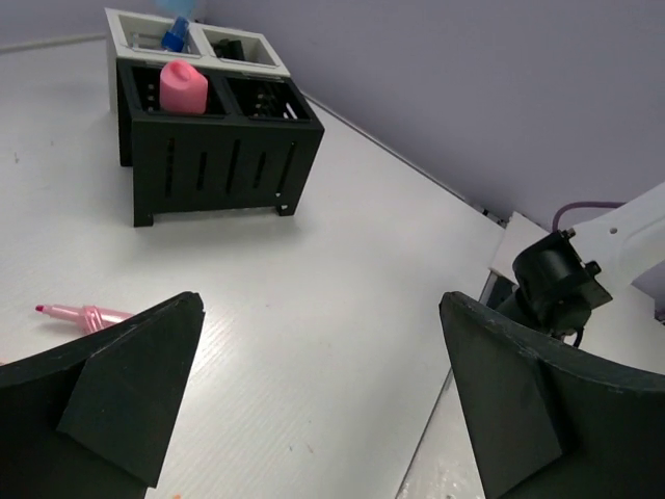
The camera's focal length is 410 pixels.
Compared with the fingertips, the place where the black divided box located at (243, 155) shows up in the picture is higher.
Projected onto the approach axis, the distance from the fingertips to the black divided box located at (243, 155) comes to 257 millimetres.
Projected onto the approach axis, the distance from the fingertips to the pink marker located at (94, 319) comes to 85 millimetres.
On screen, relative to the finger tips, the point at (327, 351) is lower.
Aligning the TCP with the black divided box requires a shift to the left.
